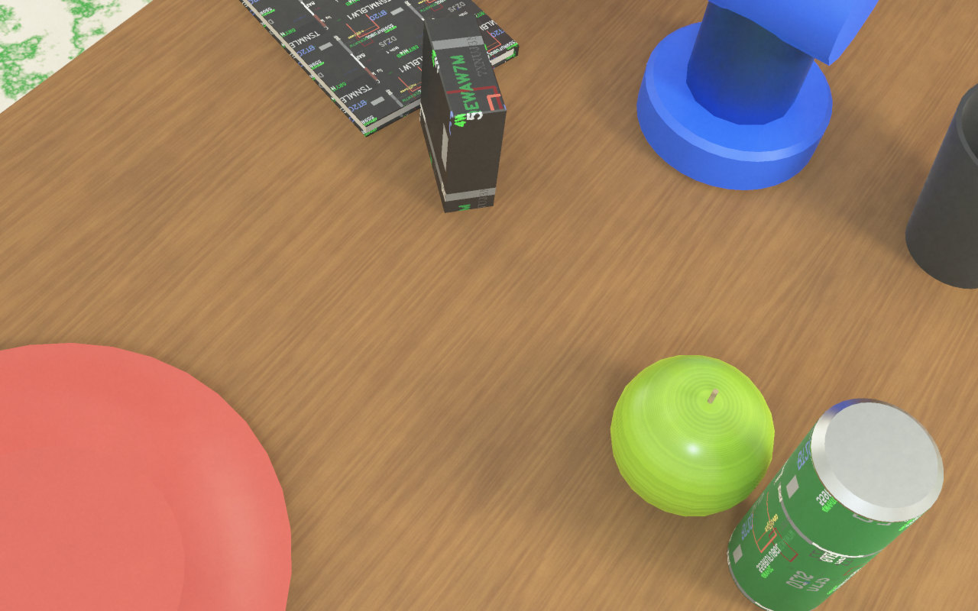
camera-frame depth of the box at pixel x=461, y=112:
57cm
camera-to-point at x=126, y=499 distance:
53cm
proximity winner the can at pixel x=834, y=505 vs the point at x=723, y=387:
the can at pixel x=834, y=505
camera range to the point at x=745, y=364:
60cm
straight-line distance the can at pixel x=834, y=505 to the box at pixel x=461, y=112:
27cm
